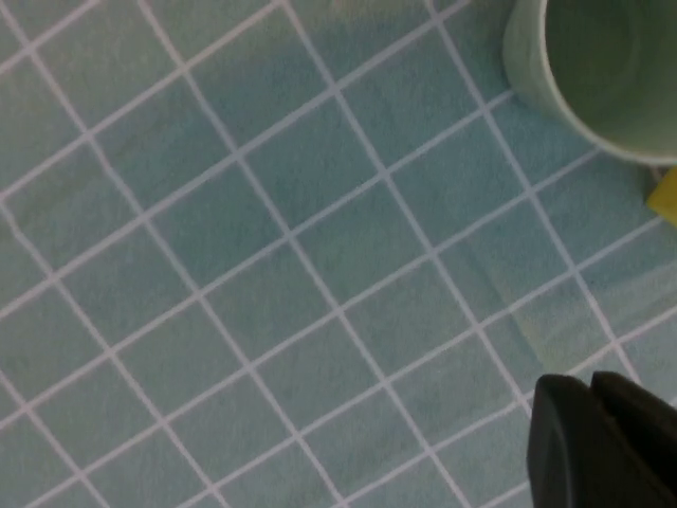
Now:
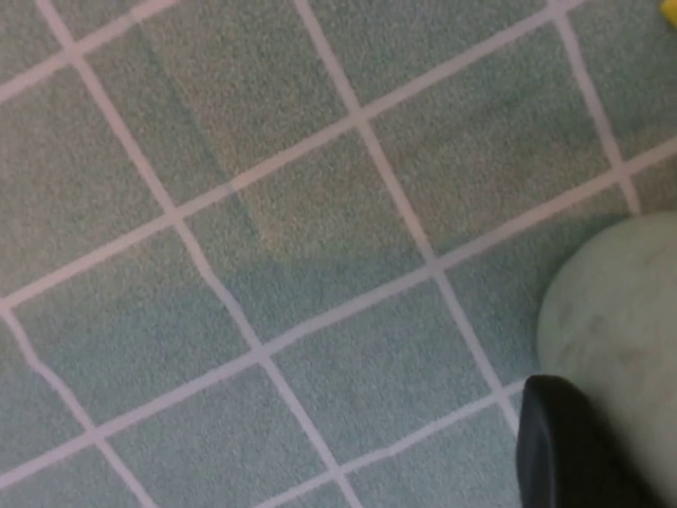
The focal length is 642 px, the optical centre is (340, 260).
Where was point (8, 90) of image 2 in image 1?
out of view
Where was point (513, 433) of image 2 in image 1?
[496, 143]
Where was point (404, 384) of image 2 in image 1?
[422, 114]
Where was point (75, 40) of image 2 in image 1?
out of view
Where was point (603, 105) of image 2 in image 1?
out of view
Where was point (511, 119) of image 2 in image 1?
out of view
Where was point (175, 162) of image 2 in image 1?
out of view
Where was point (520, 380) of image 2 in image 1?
[497, 105]
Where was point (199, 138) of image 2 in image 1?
out of view
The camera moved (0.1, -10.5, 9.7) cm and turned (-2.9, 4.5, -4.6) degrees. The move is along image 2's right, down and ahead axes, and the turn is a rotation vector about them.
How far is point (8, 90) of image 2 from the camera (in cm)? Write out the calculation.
Same point in image 1: out of view, so can't triangulate
Estimated depth: about 14.6 cm
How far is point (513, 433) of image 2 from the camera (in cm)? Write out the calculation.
Same point in image 1: (496, 143)
Lens distortion: small
With the camera's turn undone = (496, 143) rotated by (2.9, -4.5, 4.6) degrees = (455, 122)
Parallax in y = 122 - 433 = -311 px
Pixels from centre = 122 - 260 = -138 px
Depth = (focal length * move down - pixels from centre * move ahead) / parallax = (642 * (-10.5) - (-138) * 9.7) / (-311) = (-6741 - (-1338.6)) / (-311) = -5402.4 / (-311) = 17.4 cm
